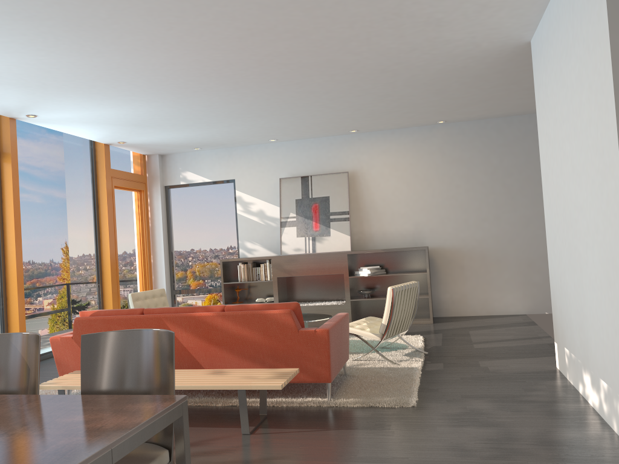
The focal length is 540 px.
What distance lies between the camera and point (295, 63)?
539 cm

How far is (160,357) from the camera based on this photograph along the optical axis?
2.47 meters

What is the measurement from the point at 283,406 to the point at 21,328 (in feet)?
13.3

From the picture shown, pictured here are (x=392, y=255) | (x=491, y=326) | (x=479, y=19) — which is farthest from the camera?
(x=392, y=255)

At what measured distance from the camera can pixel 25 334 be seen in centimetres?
270

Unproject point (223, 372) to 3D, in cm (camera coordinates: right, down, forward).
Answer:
(-68, 114, 423)

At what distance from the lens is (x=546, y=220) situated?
5.09m

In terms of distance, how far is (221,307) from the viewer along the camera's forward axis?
4.53 metres

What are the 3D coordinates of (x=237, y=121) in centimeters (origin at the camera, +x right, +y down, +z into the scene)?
(-104, -152, 771)

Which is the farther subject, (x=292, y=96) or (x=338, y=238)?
(x=338, y=238)

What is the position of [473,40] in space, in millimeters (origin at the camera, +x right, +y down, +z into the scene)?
(1553, -1772, 5090)

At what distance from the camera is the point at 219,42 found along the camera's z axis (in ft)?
15.5

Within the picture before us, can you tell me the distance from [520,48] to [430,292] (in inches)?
154

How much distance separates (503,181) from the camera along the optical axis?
336 inches

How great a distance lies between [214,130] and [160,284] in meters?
3.25

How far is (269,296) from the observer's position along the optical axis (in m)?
9.26

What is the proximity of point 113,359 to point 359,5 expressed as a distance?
10.4 feet

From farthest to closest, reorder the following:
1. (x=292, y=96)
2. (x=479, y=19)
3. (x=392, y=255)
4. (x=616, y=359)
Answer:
(x=392, y=255)
(x=292, y=96)
(x=479, y=19)
(x=616, y=359)

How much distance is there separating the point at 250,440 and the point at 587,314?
8.40ft

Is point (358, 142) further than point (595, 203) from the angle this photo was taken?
Yes

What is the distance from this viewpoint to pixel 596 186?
135 inches

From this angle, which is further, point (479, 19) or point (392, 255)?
point (392, 255)

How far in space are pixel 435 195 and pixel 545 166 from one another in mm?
3843
